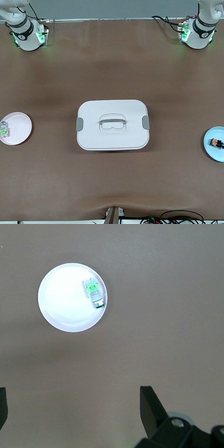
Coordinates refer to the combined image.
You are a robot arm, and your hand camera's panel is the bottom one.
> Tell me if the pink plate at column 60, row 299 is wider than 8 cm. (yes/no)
Yes
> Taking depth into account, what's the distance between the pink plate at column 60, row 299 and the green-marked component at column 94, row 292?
9.8 cm
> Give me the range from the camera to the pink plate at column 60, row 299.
61.8 cm
